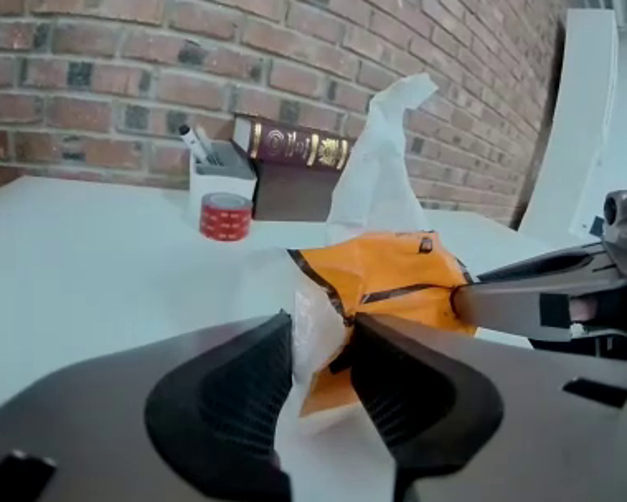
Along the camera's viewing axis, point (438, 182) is 27.4 in out.
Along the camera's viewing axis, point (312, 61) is 14.7 in out.
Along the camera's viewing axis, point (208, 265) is 10.0 in out.
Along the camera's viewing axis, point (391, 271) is 5.1 in out.
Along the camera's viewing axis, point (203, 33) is 11.0 in out.
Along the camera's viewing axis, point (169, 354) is 3.0 in out.
